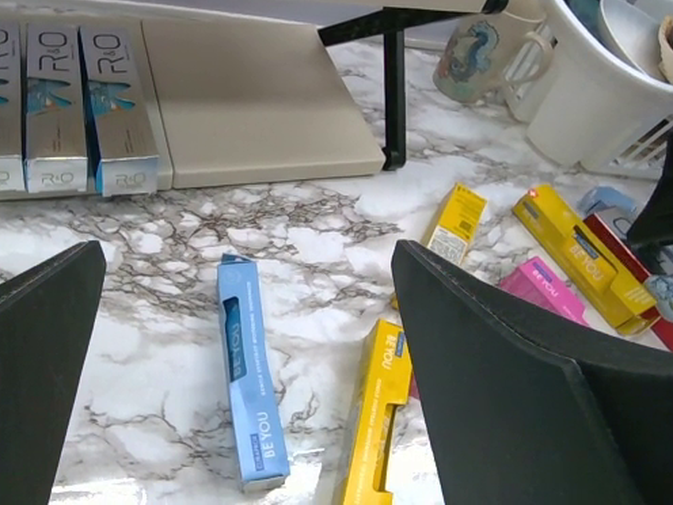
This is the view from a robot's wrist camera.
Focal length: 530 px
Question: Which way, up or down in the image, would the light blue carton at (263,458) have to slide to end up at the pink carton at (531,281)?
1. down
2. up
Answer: 2

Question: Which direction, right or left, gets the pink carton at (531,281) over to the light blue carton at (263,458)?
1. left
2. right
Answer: 1

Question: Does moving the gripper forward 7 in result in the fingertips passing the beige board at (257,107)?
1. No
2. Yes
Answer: 1

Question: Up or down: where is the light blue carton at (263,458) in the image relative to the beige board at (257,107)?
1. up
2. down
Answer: 2

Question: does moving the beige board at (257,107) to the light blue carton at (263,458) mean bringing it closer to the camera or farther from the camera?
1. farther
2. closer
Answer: 2

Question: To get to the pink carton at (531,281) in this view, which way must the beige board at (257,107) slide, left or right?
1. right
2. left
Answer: 1

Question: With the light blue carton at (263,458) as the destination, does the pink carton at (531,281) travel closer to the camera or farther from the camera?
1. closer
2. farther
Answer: 1

